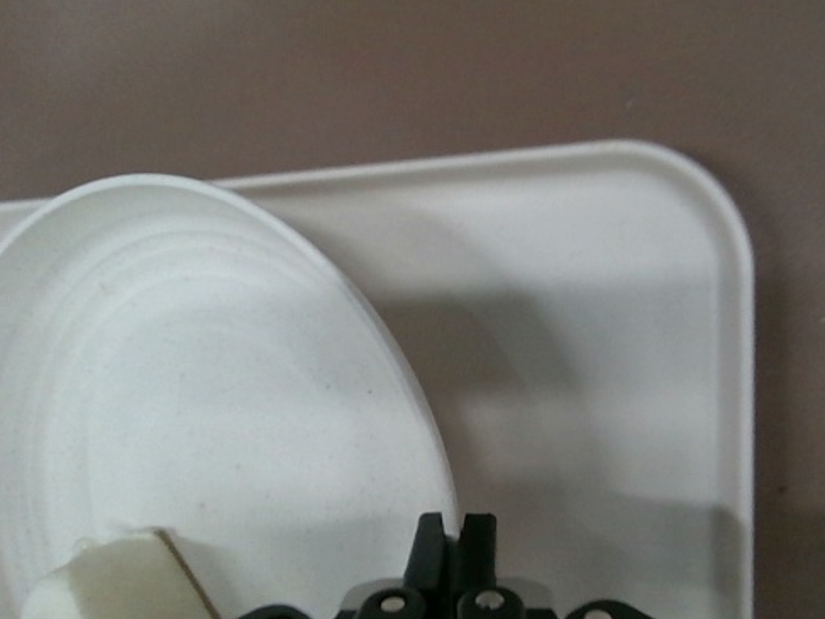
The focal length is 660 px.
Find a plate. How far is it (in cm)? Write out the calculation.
Position in the image: (170, 367)
Endpoints: (82, 186), (202, 584)
Size in pixels = sqrt((202 - 82)**2 + (584 - 186)**2) = 416 px
Actual size ~ 13.2 cm
Depth = focal length * actual size / size in pixels = 660 * 13.2 / 416 = 20.9 cm
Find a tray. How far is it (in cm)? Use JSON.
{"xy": [561, 290], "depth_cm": 18.0}
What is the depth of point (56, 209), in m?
0.187
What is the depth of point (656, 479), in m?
0.172
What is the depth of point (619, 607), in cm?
11.1
